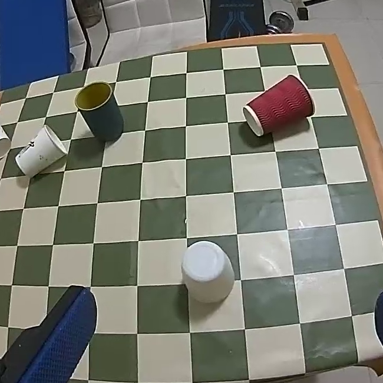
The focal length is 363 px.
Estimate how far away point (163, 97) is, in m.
0.772
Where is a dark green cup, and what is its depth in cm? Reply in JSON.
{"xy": [100, 110], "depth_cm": 63.8}
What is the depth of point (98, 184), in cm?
67.6
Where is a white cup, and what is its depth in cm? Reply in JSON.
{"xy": [208, 272], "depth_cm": 49.1}
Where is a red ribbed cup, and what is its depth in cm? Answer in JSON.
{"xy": [278, 106], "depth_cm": 65.4}
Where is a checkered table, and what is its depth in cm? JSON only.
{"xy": [179, 201], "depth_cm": 65.2}
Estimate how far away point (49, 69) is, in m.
1.080
